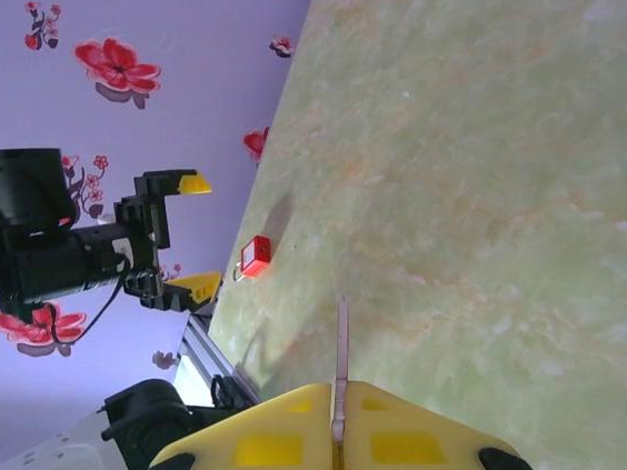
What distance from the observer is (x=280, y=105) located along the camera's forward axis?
67.1cm

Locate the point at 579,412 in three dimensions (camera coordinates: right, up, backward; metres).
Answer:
(0.141, -0.094, -0.223)

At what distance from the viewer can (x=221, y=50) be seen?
0.719 meters

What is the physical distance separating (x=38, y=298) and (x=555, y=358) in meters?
0.375

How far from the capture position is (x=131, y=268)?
1.329ft

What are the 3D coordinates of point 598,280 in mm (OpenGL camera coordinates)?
(157, -25, -231)

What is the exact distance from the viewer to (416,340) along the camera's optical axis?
0.329 meters

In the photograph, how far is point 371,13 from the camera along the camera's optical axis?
1.675 ft

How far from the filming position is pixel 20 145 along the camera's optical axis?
609mm

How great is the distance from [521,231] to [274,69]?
60.6cm

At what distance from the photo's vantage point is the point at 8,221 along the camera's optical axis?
0.334 metres

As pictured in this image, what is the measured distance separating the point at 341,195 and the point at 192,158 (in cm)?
35.8

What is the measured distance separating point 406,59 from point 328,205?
171 millimetres

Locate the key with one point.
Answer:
(342, 339)

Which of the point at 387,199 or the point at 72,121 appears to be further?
the point at 72,121

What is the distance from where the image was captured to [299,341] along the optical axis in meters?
0.461

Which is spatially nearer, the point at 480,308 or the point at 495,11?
the point at 480,308
